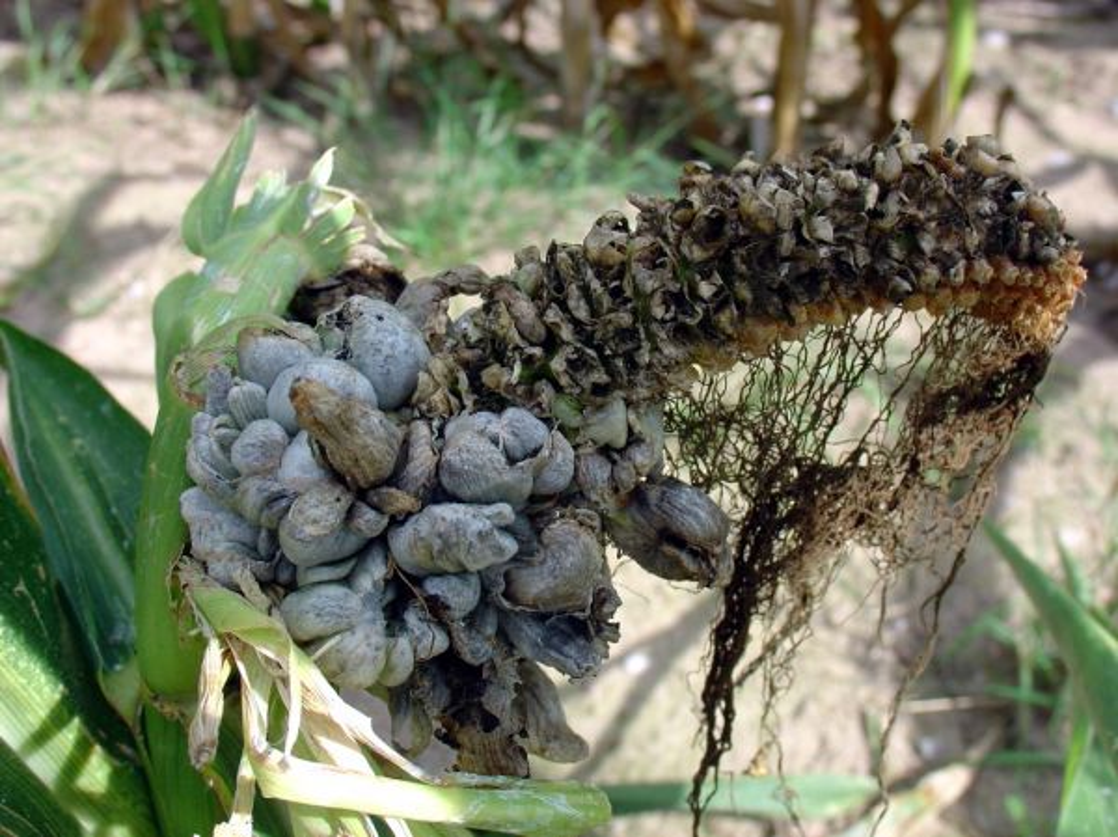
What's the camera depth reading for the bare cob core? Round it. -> Approximately 36 cm.
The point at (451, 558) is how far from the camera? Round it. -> Approximately 36 cm.
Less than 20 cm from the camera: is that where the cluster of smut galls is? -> No.
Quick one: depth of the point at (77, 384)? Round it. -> Approximately 51 cm.
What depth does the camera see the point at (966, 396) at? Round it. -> Approximately 43 cm.
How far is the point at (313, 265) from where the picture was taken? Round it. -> Approximately 43 cm.
